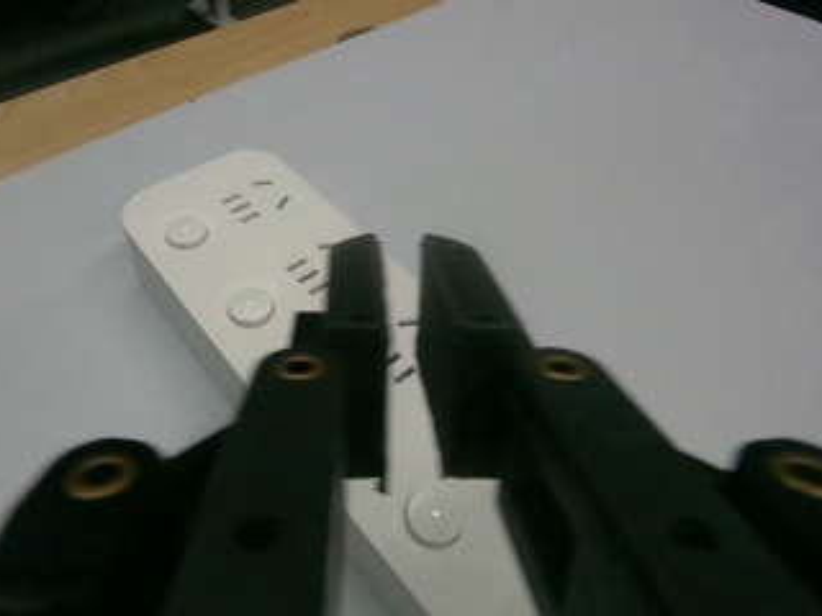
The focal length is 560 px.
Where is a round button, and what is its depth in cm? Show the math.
Pixel: (432, 514)
Edge pixels: (413, 495), (457, 538)
Apparent size = √((457 - 413)² + (538 - 495)²) = 62 px
Physical size ≈ 1.4 cm
Depth = focal length · physical size / apparent size = 560 · 1.4 / 62 = 12.6 cm
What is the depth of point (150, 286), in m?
0.207
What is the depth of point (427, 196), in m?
0.265
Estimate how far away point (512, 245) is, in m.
0.246
